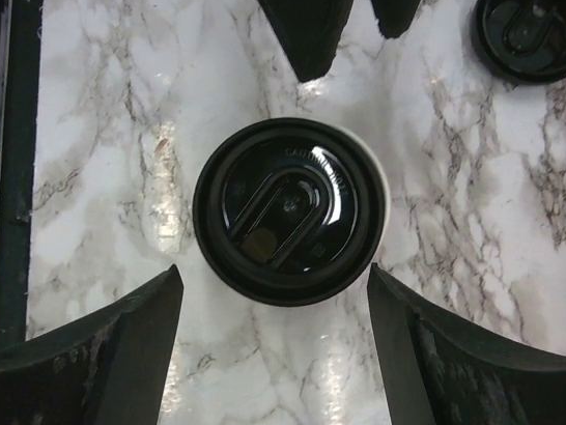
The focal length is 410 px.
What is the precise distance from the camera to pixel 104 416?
88 millimetres

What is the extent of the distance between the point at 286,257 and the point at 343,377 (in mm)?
143

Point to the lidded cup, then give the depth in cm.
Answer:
(290, 210), 18.1 cm

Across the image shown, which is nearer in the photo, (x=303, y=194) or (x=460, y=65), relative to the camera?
(x=303, y=194)

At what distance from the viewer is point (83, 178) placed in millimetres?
295

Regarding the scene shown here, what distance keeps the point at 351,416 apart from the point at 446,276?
11.7 centimetres

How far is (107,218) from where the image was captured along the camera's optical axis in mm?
291

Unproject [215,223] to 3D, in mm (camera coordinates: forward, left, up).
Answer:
(179, 30, -5)

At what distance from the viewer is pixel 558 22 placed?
30.7 centimetres

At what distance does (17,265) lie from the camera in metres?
0.287

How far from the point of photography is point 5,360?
0.074 meters

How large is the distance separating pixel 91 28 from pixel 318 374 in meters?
0.305

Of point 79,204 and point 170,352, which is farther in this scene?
point 79,204

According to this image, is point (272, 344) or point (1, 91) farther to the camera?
point (1, 91)

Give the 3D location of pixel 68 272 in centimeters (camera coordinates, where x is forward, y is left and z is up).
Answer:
(28.5, 15.0, -4.2)

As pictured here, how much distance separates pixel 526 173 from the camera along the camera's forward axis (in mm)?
297

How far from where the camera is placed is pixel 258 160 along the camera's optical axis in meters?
0.186

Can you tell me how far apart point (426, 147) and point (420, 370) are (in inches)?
9.31
